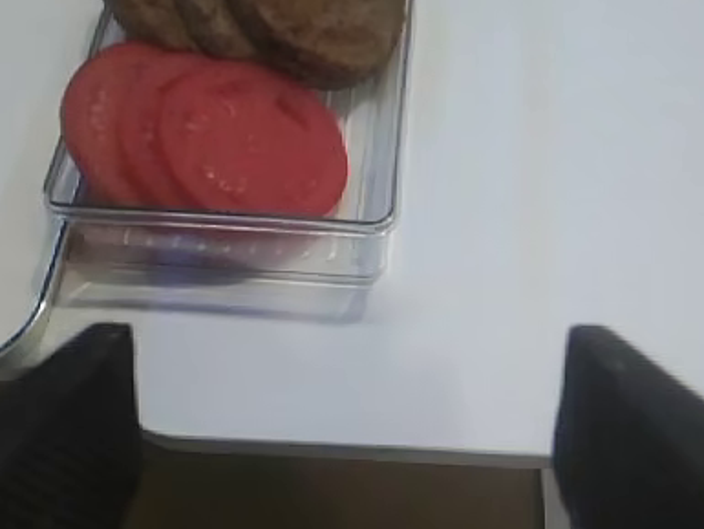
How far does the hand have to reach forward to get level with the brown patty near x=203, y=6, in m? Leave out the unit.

0.282

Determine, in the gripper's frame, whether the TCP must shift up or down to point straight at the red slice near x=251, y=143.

down

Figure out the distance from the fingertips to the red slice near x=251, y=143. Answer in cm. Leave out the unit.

25.4

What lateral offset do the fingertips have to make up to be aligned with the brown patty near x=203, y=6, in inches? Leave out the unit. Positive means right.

-2.4

